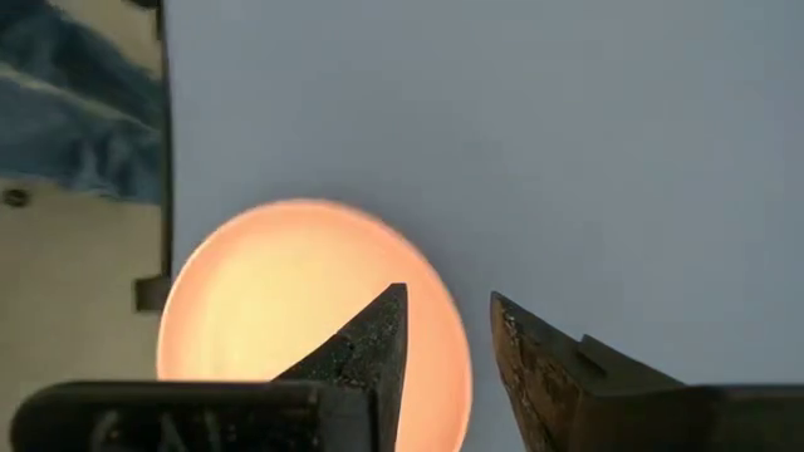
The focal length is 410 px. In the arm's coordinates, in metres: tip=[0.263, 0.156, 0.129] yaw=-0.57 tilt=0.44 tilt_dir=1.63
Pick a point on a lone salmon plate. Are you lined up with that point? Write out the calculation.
Lone salmon plate: at (295, 308)
Spot straight below the gripper: (483, 261)
Gap right in the picture ~ -0.115 m
Gap up in the picture ~ -0.031 m
Picture right, in the arm's axes = (cos(yaw), sin(yaw)) = (cos(-0.57), sin(-0.57)) = (0.842, -0.540)
Picture up, in the arm's axes = (-sin(yaw), cos(yaw)) = (0.540, 0.842)
Move = gap right * picture right + gap up * picture up = -0.115 * (0.842, -0.540) + (-0.031) * (0.540, 0.842) = (-0.114, 0.036) m
Goal = tip + move = (0.263, 0.156) + (-0.114, 0.036) = (0.149, 0.192) m
Length of the move = sqrt((-0.114)**2 + 0.036**2) = 0.120 m
Lined up (within 0.02 m)? 0.120 >= 0.02, so no
